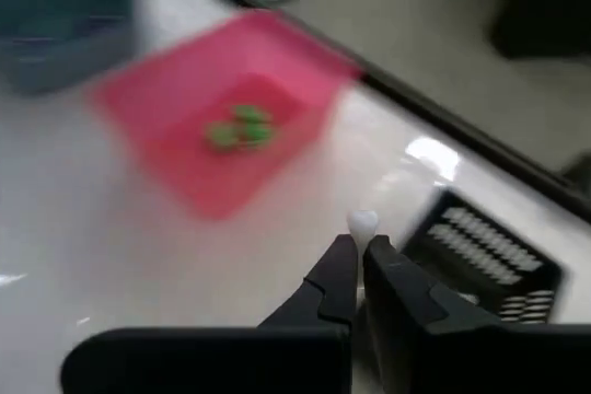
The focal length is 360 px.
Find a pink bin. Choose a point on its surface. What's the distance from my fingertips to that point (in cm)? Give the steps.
Where the fingertips would meet: at (367, 255), depth: about 10.9 cm
Pink bin: at (255, 64), depth: about 37.9 cm
Forward = object depth - fingertip depth = 37.9 - 10.9 = 27.0 cm
Right of the fingertips: about -9.3 cm
Down from the fingertips: about -15.8 cm
Straight-line distance = sqrt(forward^2 + right^2 + down^2) = sqrt(27.0^2 + (-9.3)^2 + (-15.8)^2) = 32.6 cm
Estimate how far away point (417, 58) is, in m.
1.907
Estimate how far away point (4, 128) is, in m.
0.299
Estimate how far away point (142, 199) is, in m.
0.289
